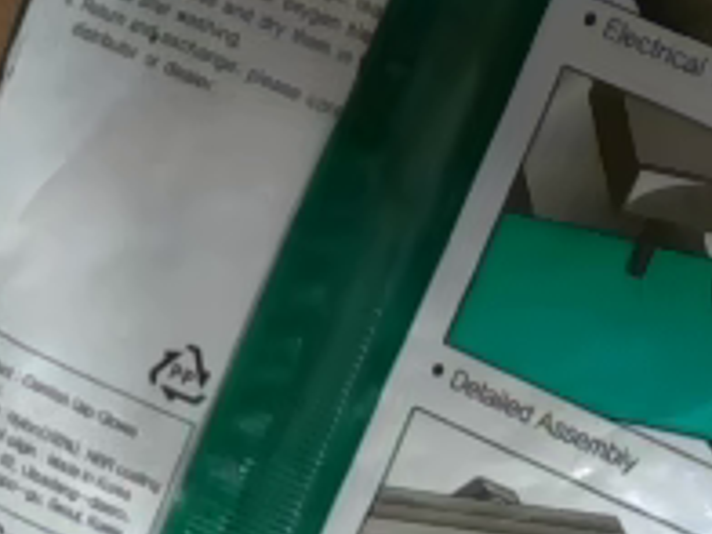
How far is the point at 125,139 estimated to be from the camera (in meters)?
0.16

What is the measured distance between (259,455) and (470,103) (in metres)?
0.05

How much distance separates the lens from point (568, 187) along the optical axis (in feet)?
0.47

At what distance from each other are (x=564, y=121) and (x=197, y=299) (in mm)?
52

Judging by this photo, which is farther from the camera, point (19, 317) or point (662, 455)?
point (19, 317)

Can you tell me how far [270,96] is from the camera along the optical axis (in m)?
0.15

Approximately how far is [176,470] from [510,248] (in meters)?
0.05

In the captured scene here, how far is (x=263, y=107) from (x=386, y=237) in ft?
0.08

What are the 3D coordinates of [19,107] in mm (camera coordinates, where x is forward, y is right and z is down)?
(170, -46, -22)

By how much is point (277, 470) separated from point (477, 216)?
41 millimetres

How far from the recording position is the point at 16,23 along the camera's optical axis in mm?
183

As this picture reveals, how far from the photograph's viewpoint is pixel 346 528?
0.15 m

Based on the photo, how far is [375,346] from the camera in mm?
149

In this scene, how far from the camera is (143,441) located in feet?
0.51

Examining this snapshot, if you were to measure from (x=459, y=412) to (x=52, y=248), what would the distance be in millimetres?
60

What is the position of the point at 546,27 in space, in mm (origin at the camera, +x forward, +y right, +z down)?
(145, 24, -29)

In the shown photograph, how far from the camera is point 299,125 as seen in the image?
15.3 centimetres

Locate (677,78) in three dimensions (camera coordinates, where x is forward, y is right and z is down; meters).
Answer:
(0.143, 0.039, -0.023)

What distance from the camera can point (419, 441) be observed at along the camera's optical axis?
0.15 metres
